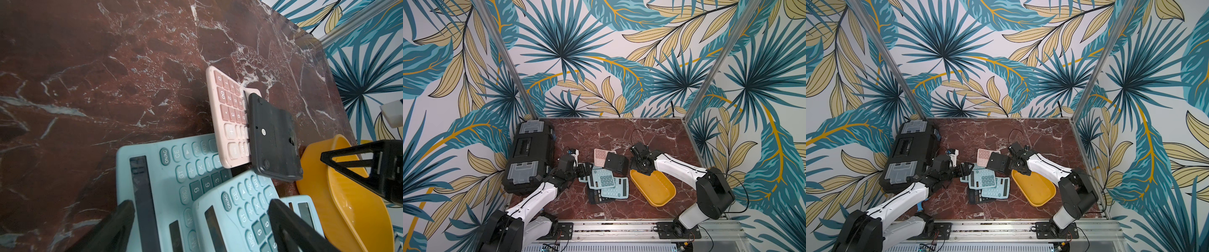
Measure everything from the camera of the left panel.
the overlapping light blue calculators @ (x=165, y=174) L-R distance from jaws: left 3.8 centimeters
